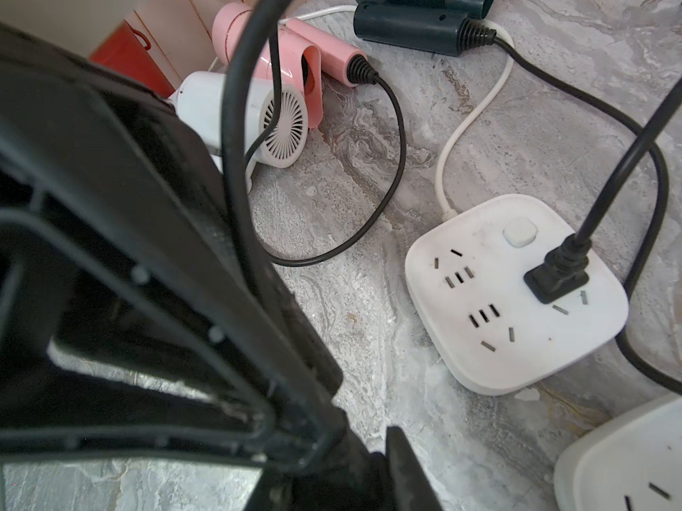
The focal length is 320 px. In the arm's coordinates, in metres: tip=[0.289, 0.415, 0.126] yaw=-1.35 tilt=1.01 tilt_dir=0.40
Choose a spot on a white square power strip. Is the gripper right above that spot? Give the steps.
White square power strip: at (504, 340)
Spot straight below the gripper: (395, 452)
Gap right in the picture ≈ 0.065 m
Gap up in the picture ≈ 0.049 m
Picture right, in the arm's axes = (cos(yaw), sin(yaw)) = (cos(-1.35), sin(-1.35)) = (0.219, -0.976)
Picture up, in the arm's axes = (-sin(yaw), cos(yaw)) = (0.976, 0.219)
Move = gap right * picture right + gap up * picture up = 0.065 * (0.219, -0.976) + 0.049 * (0.976, 0.219) = (0.062, -0.053) m
New position = tip + move = (0.289, 0.415) + (0.062, -0.053) = (0.351, 0.362) m
Distance to move = sqrt(0.062^2 + (-0.053)^2) = 0.082 m
Lined up (within 0.02 m)? 0.082 >= 0.02, so no
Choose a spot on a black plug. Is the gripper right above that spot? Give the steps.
Black plug: at (555, 278)
Spot straight below the gripper: (395, 452)
Gap right in the picture ≈ 0.091 m
Gap up in the picture ≈ 0.071 m
Picture right, in the arm's axes = (cos(yaw), sin(yaw)) = (cos(-1.35), sin(-1.35)) = (0.219, -0.976)
Picture up, in the arm's axes = (-sin(yaw), cos(yaw)) = (0.976, 0.219)
Move = gap right * picture right + gap up * picture up = 0.091 * (0.219, -0.976) + 0.071 * (0.976, 0.219) = (0.089, -0.073) m
New position = tip + move = (0.289, 0.415) + (0.089, -0.073) = (0.378, 0.342) m
Distance to move = sqrt(0.089^2 + (-0.073)^2) = 0.115 m
Lined up (within 0.02 m)? 0.115 >= 0.02, so no
